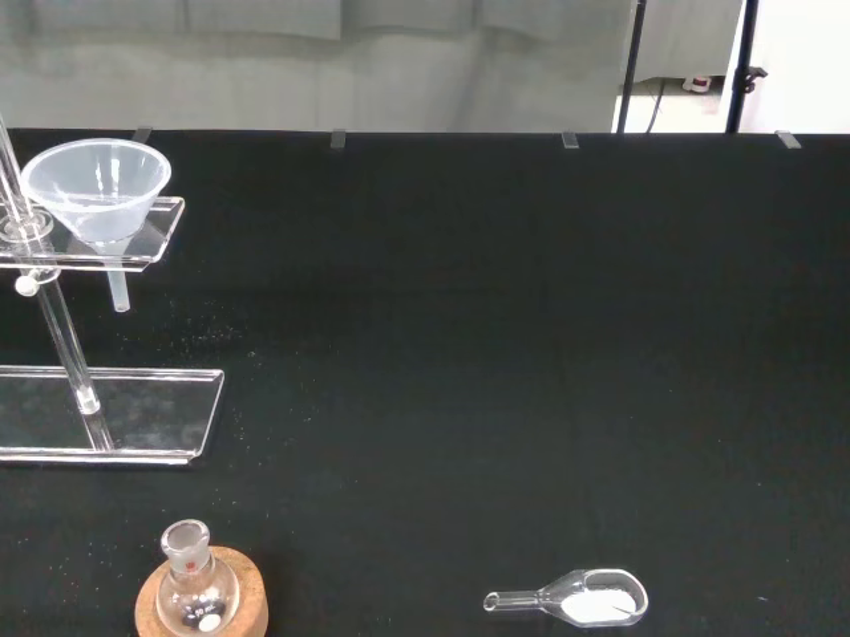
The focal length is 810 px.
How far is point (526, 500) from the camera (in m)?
0.613
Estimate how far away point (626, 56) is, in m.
1.442
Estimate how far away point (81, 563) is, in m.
0.564
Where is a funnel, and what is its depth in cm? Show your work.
Location: (96, 189)
Edge pixels: (56, 147), (147, 217)
Apparent span = √((147 - 56)² + (217 - 147)²) = 115 px
Physical span ≈ 7.7 cm
Depth = focal length × physical span / apparent span = 810 × 7.7 / 115 = 54.2 cm
